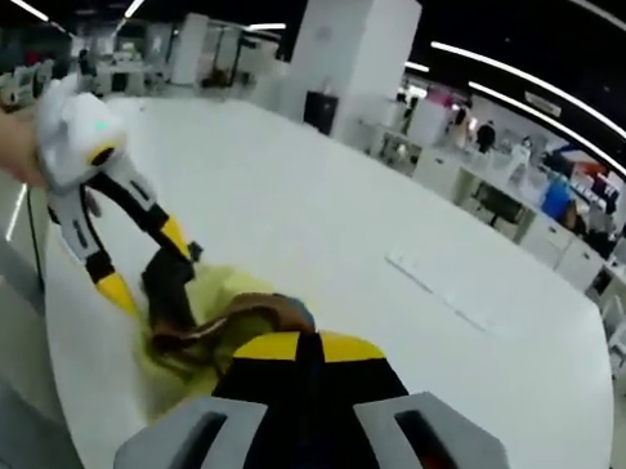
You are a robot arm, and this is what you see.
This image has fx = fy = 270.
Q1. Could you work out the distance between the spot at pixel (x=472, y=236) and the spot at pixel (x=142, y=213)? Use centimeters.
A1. 85.8 cm

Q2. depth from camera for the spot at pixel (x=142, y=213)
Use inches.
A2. 8.9 in

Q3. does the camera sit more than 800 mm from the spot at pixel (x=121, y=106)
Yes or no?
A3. Yes

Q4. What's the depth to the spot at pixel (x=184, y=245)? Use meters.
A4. 0.257 m

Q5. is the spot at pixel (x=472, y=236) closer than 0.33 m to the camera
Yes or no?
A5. No

